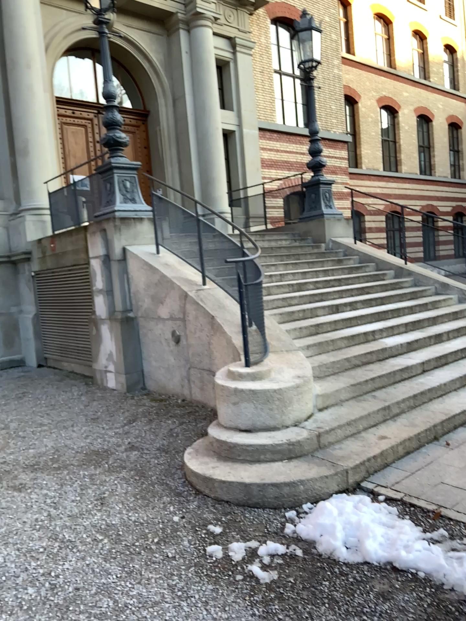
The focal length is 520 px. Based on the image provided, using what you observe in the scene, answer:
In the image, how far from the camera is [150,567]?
2.79 m

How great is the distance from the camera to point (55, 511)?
344cm

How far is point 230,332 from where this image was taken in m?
4.93

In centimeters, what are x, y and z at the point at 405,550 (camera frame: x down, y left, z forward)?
(131, -92, 274)

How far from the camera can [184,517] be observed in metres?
3.30

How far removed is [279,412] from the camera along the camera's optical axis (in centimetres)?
402

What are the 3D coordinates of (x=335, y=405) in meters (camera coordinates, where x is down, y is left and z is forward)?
(0.86, -0.87, 4.37)

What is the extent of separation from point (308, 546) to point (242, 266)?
85.2 inches

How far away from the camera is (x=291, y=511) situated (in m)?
3.26

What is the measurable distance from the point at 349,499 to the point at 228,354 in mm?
1972

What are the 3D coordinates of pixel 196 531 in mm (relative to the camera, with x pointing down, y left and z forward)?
(1373, 213, 3121)

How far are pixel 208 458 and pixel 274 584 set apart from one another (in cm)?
131

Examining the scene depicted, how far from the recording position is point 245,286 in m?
4.23

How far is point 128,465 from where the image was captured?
412 cm

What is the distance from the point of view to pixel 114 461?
4.23 m

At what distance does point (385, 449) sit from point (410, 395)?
991 millimetres

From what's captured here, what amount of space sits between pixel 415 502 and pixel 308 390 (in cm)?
127
